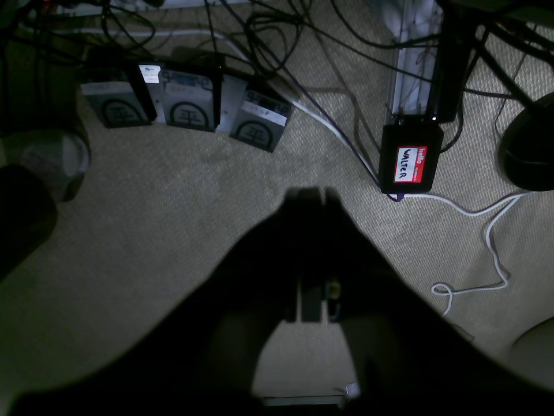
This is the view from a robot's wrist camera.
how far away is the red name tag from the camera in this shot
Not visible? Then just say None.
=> 22.2 in.
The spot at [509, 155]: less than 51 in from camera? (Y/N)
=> Y.
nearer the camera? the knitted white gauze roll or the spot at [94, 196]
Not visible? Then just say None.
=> None
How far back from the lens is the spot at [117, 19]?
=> 21.2 in.
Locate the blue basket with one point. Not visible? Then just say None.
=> None
